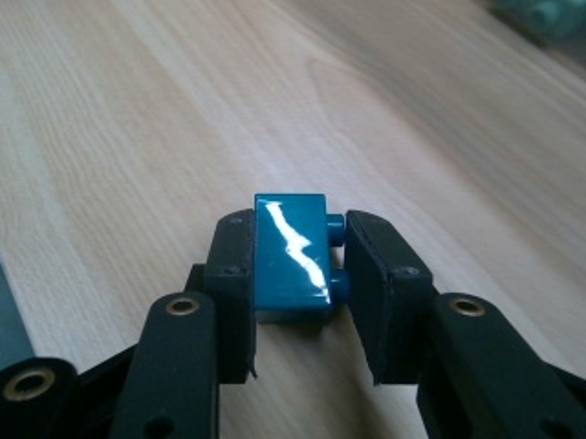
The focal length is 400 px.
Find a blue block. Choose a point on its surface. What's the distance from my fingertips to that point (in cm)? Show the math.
Where the fingertips would meet: pixel (299, 242), depth ≈ 11.2 cm
Blue block: pixel (292, 277), depth ≈ 8.4 cm
Forward = object depth - fingertip depth = 8.4 - 11.2 = -2.8 cm
Right of the fingertips ≈ -0.4 cm
Down from the fingertips ≈ 0.6 cm
Distance = √(forward² + right² + down²) = √((-2.8)² + (-0.4)² + 0.6²) = 2.9 cm
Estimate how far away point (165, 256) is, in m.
0.121
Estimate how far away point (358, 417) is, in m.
0.098
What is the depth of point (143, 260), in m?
0.121
